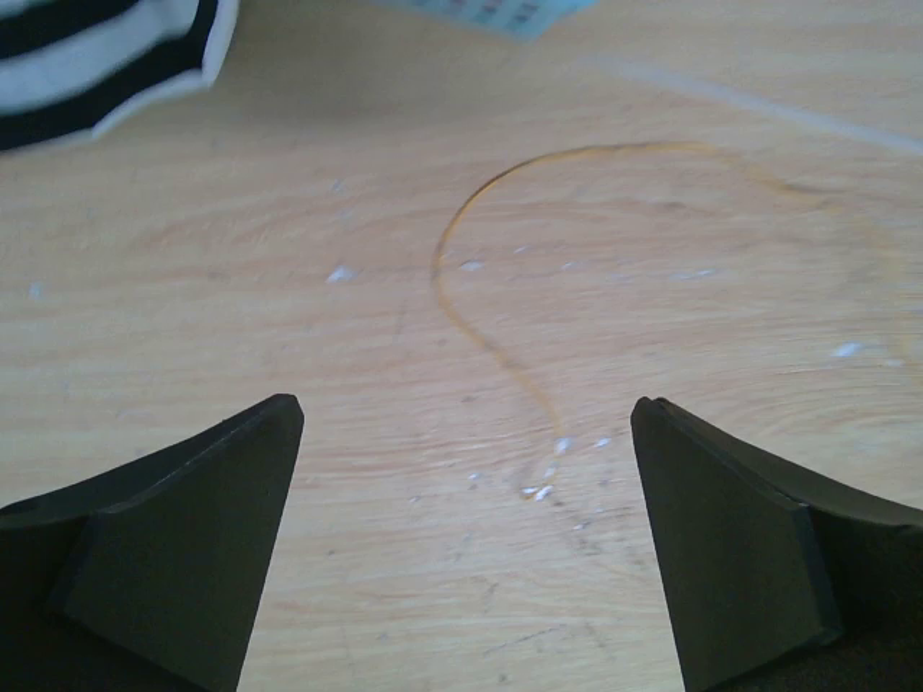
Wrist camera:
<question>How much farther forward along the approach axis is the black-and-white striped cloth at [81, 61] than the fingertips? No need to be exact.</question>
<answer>17 cm</answer>
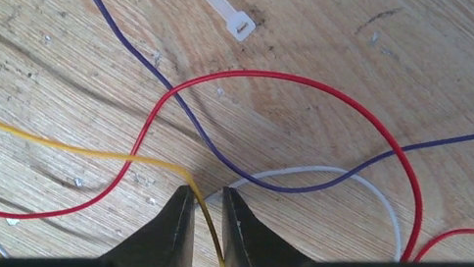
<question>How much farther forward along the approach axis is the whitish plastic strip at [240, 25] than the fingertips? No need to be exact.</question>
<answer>3 cm</answer>
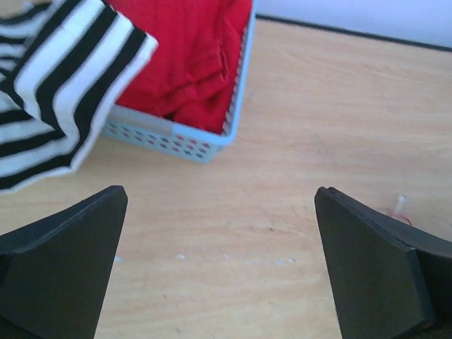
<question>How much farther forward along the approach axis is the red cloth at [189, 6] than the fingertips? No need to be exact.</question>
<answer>35 cm</answer>
